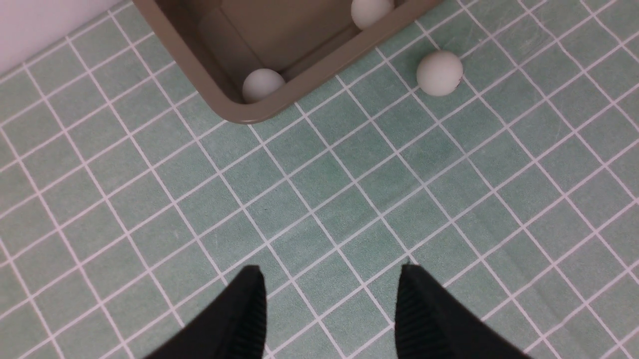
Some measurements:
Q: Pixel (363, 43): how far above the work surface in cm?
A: 9.2 centimetres
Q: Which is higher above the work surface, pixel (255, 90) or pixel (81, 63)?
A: pixel (255, 90)
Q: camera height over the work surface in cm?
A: 38.7 centimetres
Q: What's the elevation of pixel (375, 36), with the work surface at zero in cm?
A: 9.2 centimetres
